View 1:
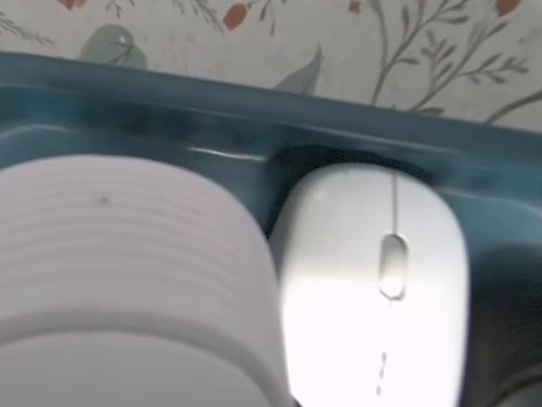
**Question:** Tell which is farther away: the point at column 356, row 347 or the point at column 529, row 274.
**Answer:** the point at column 529, row 274

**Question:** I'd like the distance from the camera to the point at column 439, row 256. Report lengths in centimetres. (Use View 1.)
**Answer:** 16.9 cm

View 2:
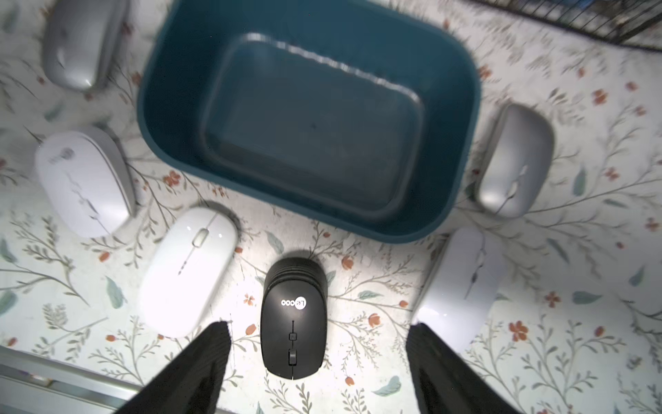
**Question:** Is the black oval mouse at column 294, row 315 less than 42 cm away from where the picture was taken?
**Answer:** yes

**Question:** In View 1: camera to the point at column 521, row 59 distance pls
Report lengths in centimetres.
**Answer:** 19.2 cm

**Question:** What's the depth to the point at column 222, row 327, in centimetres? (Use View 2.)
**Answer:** 9.0 cm

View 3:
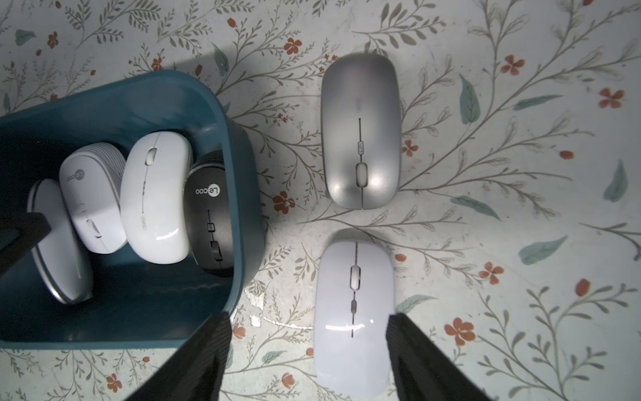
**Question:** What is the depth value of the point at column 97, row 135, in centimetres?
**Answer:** 19.7 cm

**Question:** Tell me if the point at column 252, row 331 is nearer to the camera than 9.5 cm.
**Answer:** no

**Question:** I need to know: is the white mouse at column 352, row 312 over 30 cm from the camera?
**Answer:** no

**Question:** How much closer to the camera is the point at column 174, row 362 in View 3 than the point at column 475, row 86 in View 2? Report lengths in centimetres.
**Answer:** 10.7 cm

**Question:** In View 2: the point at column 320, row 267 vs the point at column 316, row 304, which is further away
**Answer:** the point at column 320, row 267

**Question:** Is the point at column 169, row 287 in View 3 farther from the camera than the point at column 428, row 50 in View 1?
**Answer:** yes

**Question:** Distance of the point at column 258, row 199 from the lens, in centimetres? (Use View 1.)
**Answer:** 17.3 cm

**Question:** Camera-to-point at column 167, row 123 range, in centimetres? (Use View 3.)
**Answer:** 19.4 cm

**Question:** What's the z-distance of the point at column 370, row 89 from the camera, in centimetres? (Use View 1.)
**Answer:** 18.0 cm

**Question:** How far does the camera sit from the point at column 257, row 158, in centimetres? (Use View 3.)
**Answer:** 20.0 cm

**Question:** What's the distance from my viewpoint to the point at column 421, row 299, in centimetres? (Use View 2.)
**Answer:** 21.2 cm

